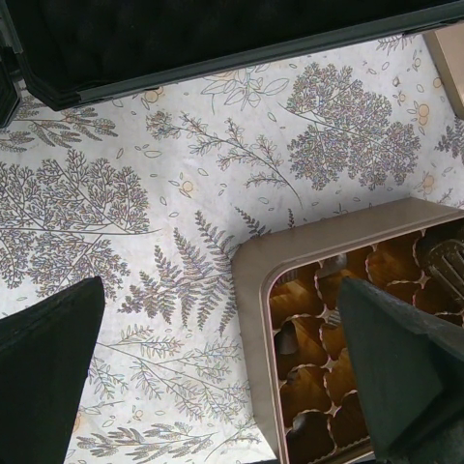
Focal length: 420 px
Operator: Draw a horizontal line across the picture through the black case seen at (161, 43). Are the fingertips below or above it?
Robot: below
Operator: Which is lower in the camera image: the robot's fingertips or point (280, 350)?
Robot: point (280, 350)
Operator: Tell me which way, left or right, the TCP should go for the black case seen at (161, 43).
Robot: left
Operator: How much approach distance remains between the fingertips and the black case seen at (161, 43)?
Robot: 0.099 meters
